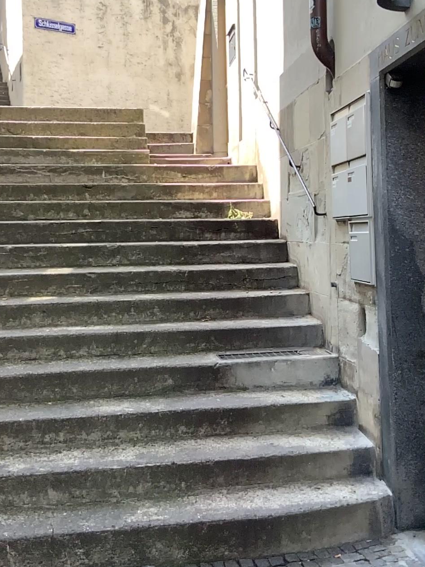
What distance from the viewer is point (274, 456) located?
361cm

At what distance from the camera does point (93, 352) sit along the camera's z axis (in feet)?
13.9

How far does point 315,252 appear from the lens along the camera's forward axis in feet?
15.4

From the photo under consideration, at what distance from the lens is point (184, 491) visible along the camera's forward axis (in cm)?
341

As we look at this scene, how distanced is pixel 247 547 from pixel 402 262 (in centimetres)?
147

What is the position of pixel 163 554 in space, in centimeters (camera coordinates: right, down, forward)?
(-21, 116, 316)

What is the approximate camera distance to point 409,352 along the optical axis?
135 inches

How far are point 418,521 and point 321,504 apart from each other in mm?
525

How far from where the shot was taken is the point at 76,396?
3.90m

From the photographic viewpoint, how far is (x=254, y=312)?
473 centimetres

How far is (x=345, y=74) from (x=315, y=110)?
651 millimetres

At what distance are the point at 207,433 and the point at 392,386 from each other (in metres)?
0.97

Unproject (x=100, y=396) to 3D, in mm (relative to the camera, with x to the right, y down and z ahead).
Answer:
(-608, 609, 3911)

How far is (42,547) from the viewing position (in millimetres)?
3112

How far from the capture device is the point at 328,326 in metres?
4.39

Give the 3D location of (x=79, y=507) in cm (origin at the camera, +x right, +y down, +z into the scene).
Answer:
(-59, 99, 326)

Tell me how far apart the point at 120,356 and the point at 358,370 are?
1362 mm
